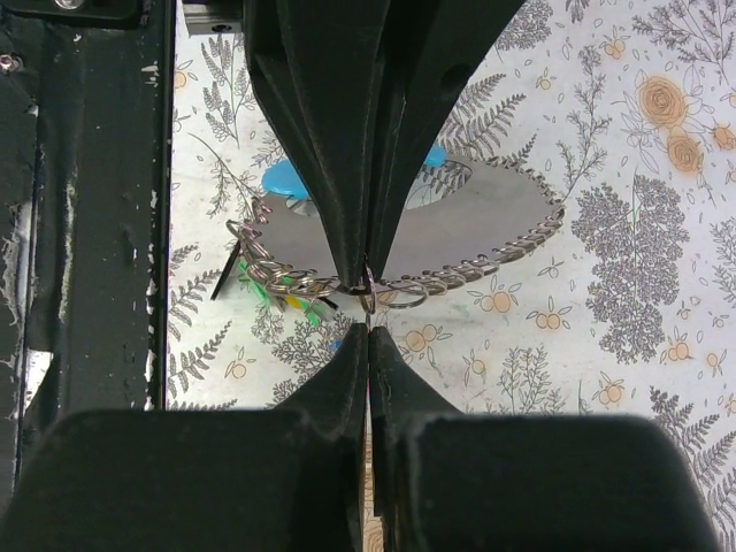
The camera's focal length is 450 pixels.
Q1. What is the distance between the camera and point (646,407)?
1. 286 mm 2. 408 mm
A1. 1

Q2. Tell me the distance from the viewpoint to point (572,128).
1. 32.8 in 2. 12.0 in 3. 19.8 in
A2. 2

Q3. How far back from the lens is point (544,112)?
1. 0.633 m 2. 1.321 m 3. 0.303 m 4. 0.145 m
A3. 3

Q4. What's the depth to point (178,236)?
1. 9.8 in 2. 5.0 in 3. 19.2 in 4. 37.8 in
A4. 1

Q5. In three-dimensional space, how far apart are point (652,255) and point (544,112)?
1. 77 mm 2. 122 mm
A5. 2

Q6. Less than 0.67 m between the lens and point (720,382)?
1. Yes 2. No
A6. 1

